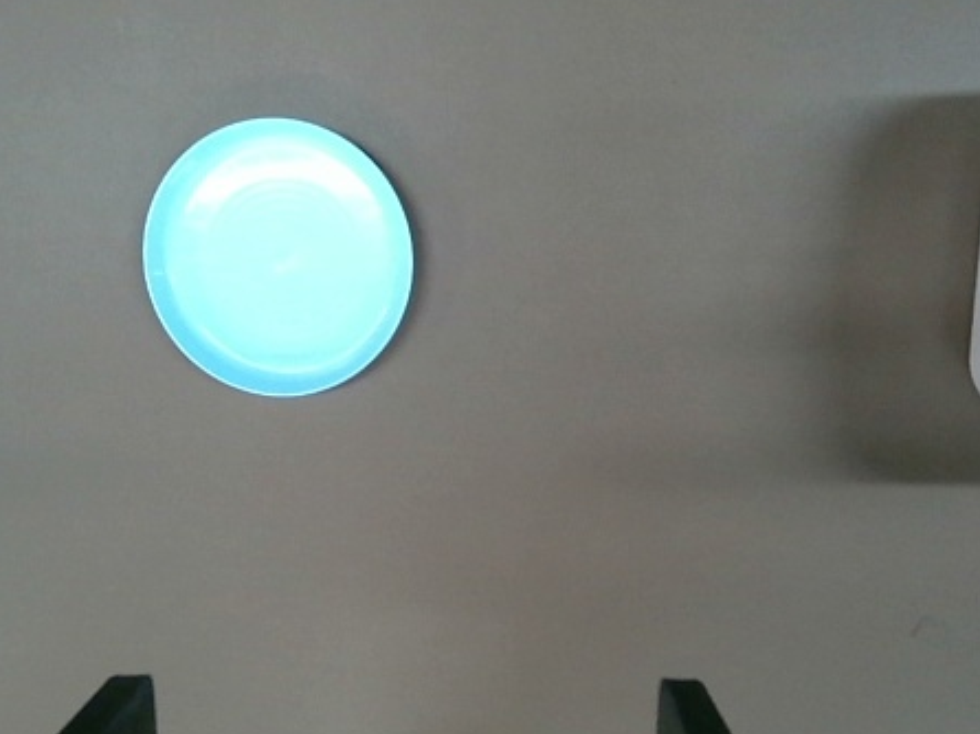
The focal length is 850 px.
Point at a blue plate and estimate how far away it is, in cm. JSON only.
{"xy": [280, 247], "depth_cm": 58.5}
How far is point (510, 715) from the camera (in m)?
0.648
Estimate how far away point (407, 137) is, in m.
0.568
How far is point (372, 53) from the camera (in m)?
0.559
